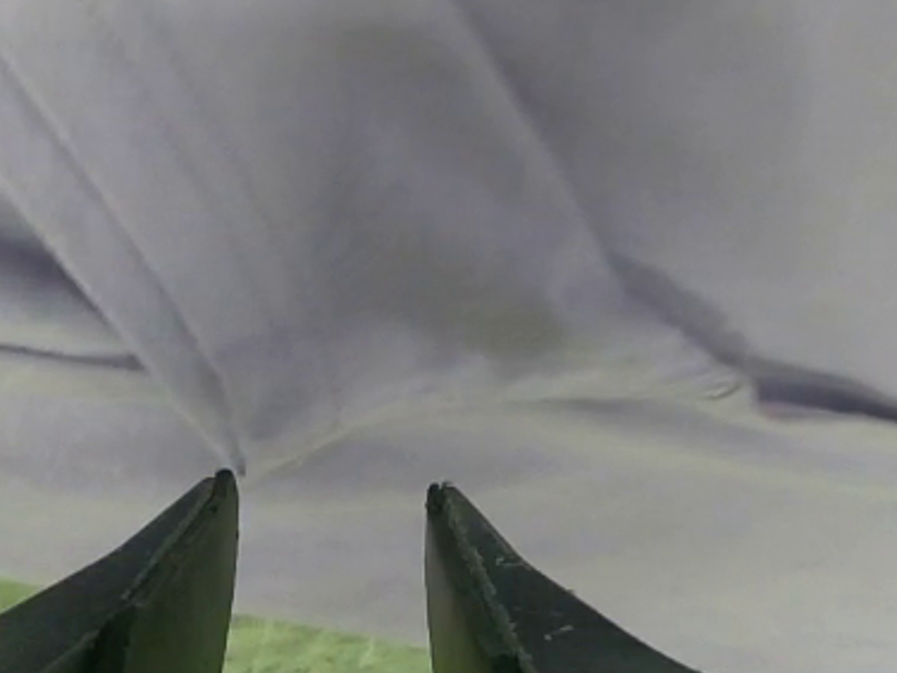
Distance the end effector must still advance to draw even with the cloth located at (x=79, y=158), in centimetres? -> 4.3
aligned with the cloth located at (x=79, y=158) within 2 centimeters? (yes/no) -> No
